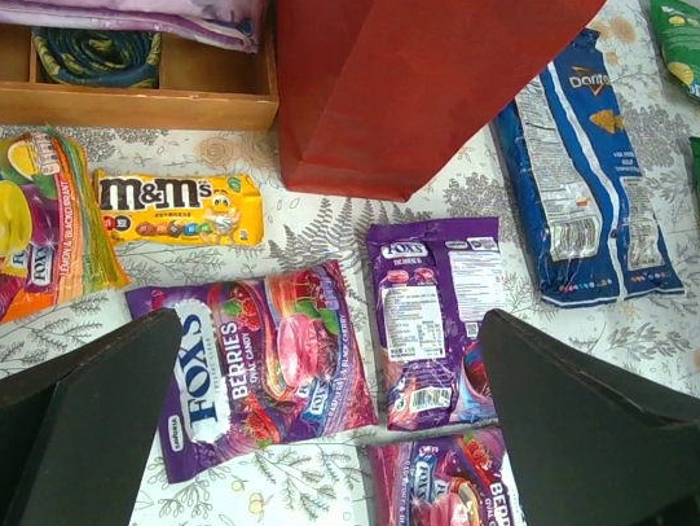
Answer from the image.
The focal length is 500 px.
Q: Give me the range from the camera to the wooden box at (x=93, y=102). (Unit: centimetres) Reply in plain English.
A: The camera is separated from the wooden box at (x=93, y=102) by 36.0 cm.
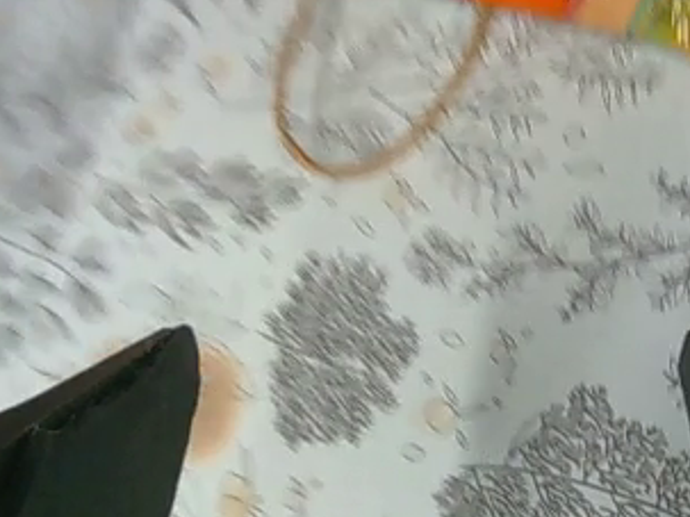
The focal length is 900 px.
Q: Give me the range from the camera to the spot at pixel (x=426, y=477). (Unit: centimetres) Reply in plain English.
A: The camera is separated from the spot at pixel (x=426, y=477) by 25.8 cm.
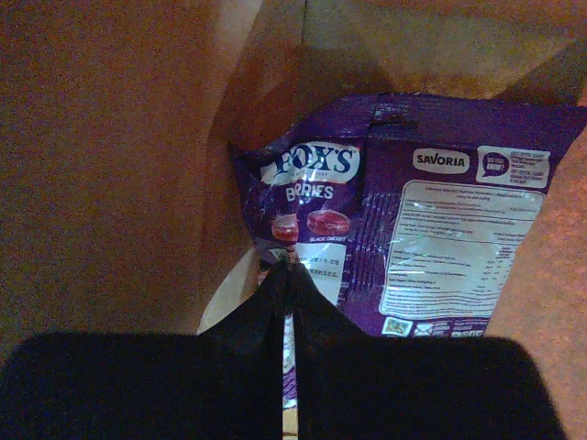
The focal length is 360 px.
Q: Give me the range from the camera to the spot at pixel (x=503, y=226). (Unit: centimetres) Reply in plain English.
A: The camera is separated from the spot at pixel (x=503, y=226) by 14.9 cm.
